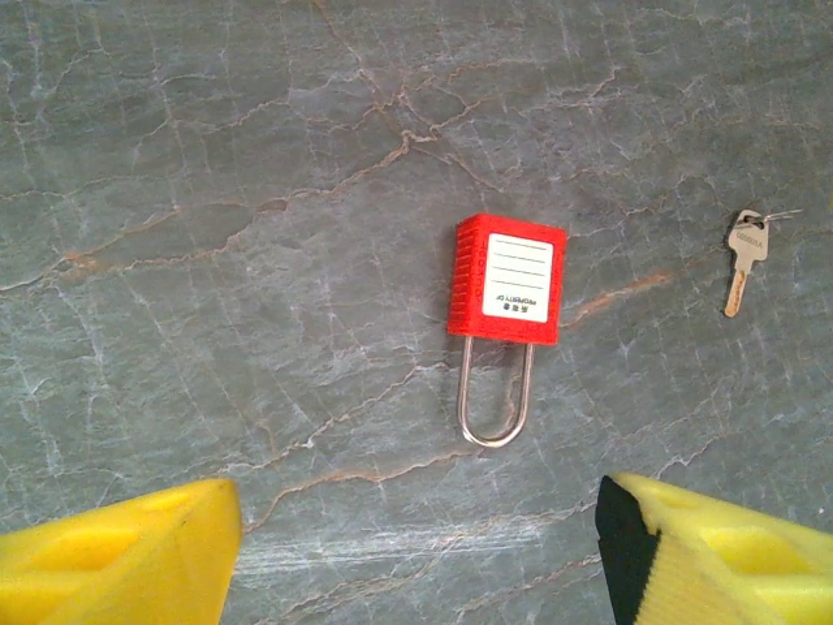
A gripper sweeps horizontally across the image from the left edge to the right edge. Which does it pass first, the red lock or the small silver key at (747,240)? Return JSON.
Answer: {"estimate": "the red lock"}
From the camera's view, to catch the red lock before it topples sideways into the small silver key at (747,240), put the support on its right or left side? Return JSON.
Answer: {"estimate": "right"}
